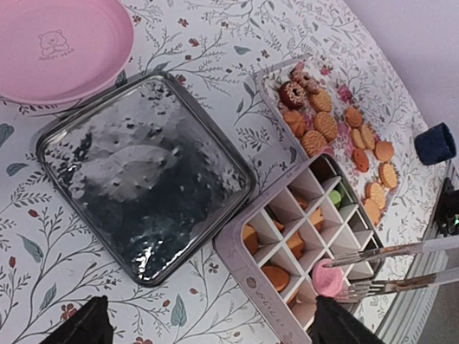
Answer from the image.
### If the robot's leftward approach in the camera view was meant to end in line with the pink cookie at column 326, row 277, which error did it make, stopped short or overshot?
overshot

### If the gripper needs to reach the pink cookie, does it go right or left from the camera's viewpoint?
right

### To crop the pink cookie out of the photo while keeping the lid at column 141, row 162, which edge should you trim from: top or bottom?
bottom

